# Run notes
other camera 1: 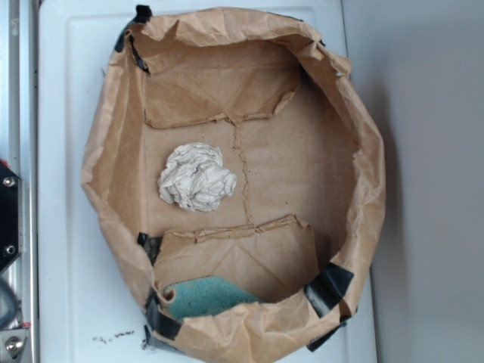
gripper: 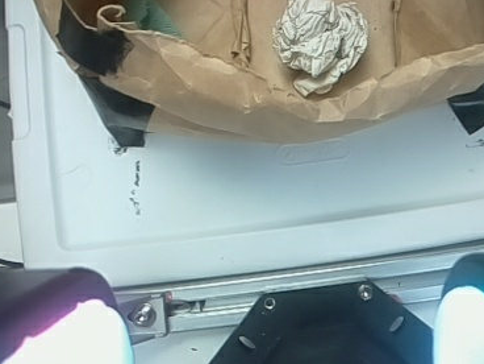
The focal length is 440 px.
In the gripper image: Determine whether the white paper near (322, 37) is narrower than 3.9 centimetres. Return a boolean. false
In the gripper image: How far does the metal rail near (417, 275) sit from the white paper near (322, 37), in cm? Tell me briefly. roughly 16.8 centimetres
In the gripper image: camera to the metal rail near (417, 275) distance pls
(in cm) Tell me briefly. Around 28.8 centimetres.
